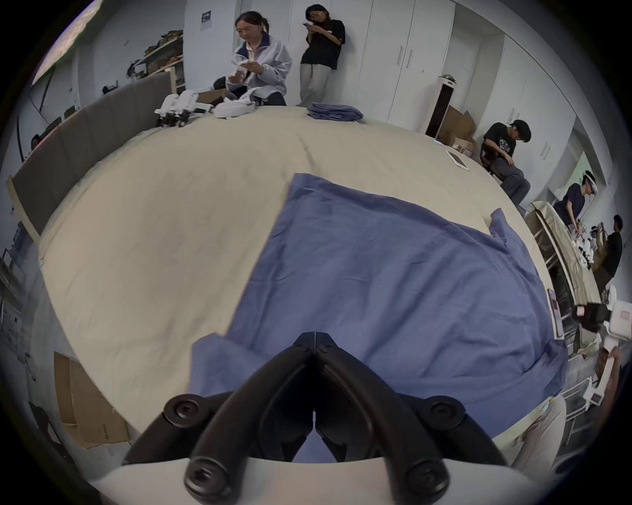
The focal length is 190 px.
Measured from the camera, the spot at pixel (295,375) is 7.2 cm away.
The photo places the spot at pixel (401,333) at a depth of 18.4 cm.
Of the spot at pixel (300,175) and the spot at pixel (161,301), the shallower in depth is the spot at pixel (161,301).
